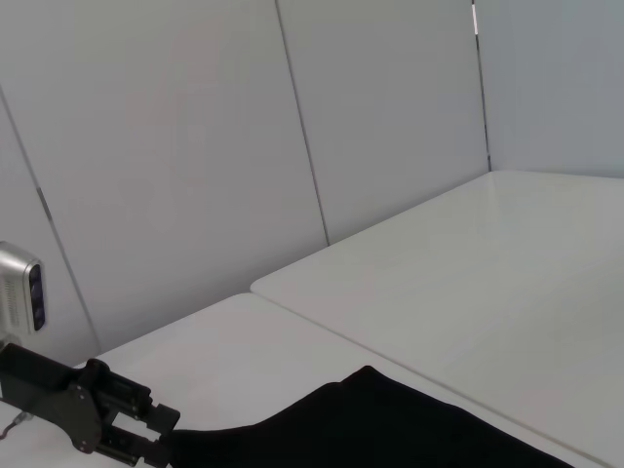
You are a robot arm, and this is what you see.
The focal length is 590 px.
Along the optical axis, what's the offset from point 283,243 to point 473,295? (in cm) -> -25.2 cm
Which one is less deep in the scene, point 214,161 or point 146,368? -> Point 146,368
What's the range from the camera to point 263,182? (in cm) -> 93.0 cm
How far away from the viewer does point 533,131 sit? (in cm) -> 106.7 cm
